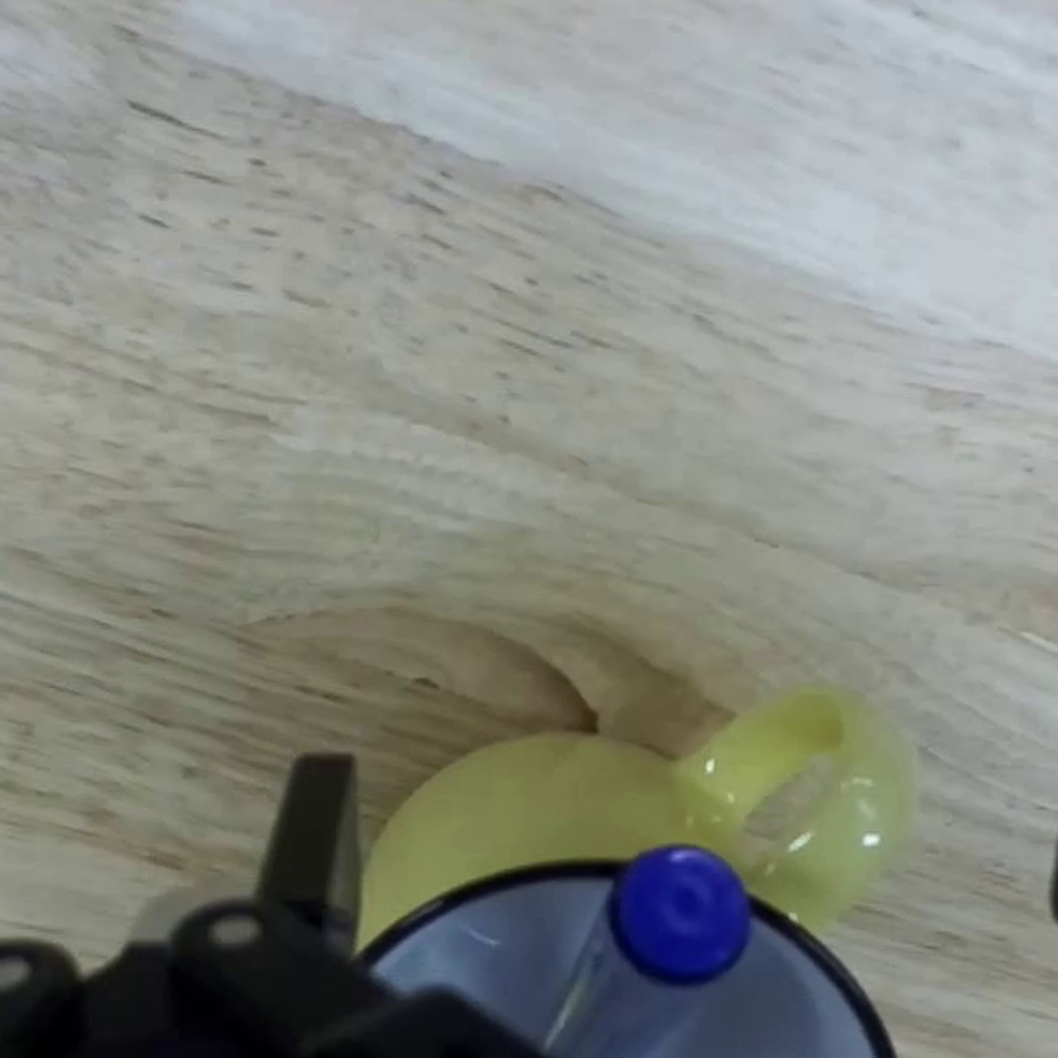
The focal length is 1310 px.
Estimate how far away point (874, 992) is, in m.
0.291
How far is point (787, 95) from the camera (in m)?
0.246
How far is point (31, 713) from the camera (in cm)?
27.6
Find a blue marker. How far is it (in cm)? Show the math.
Pixel: (685, 915)
Opposite edges: (590, 936), (694, 988)
Span in the image = sqrt((694 - 590)^2 + (988 - 936)^2) = 116 px
Physical span: about 1.6 cm
Distance = focal length * physical span / span in the image = 1310 * 1.6 / 116 = 18.1 cm
